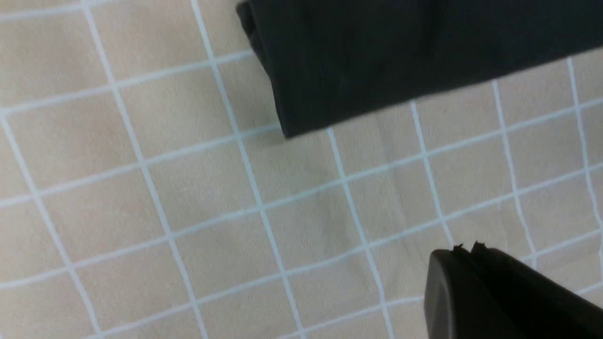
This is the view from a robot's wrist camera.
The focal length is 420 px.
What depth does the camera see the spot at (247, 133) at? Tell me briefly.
In camera coordinates, the spot at (247, 133) has a depth of 21.1 centimeters.
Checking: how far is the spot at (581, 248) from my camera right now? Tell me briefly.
From the lens, the spot at (581, 248) is about 25.8 centimeters away.
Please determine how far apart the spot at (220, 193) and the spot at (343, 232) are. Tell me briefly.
Going straight from the spot at (220, 193) to the spot at (343, 232) covers 6.9 centimeters.
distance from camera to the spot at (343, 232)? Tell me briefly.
The spot at (343, 232) lies at roughly 22.9 centimeters from the camera.
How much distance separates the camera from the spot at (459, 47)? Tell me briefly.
The spot at (459, 47) has a depth from the camera of 21.7 centimeters.
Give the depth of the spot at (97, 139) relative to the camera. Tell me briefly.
Along the camera's viewing axis, the spot at (97, 139) is 19.9 centimeters out.
